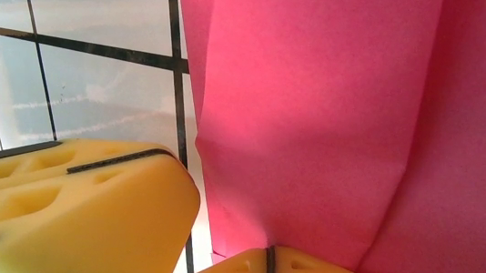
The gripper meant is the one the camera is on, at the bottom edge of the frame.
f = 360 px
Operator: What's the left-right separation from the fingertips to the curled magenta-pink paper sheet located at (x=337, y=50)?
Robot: From here, 1.1 cm to the right.
